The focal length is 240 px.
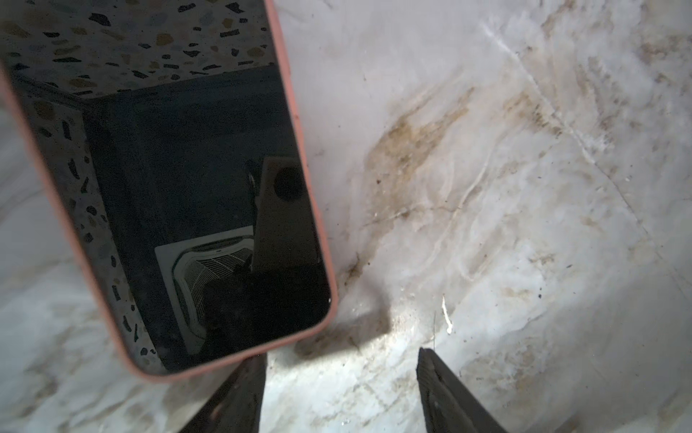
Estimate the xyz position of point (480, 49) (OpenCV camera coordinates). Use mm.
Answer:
(58, -69, 102)

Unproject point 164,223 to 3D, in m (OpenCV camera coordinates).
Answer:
(-0.062, -0.002, 0.085)

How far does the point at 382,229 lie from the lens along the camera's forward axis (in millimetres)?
103

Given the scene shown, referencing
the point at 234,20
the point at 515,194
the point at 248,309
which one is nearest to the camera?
the point at 234,20

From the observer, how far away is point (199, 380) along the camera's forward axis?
0.096 meters

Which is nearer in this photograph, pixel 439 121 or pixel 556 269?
pixel 439 121

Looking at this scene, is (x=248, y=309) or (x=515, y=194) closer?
(x=248, y=309)

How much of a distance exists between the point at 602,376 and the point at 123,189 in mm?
257

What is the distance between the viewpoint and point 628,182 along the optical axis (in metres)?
0.129

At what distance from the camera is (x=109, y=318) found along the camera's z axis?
0.076 metres

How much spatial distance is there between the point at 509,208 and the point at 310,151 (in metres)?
0.096

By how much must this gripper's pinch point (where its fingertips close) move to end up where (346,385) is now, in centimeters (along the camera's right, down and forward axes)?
(0.3, 1.6, 1.6)

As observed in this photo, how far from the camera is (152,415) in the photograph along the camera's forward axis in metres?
0.094

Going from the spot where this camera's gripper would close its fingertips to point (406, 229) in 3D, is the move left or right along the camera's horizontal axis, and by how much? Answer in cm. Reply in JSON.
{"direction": "right", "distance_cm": 2.9}

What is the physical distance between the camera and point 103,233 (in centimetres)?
7.7

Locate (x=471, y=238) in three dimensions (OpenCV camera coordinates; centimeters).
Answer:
(6.1, 0.5, 11.3)

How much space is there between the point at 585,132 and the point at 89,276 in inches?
8.21

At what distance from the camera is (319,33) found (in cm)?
8.8

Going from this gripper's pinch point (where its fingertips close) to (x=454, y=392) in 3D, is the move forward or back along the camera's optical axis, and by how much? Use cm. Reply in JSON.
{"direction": "back", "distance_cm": 2.5}

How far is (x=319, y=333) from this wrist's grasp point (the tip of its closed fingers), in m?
0.016

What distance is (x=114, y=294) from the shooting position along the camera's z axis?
0.078 metres

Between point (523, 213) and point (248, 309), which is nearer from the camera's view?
point (248, 309)

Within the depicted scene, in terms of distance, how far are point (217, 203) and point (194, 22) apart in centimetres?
5.0

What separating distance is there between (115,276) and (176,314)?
22 millimetres

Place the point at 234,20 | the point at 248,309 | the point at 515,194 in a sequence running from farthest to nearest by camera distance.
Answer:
the point at 515,194
the point at 248,309
the point at 234,20

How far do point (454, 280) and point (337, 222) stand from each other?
0.062 m

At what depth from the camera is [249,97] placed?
0.281 ft
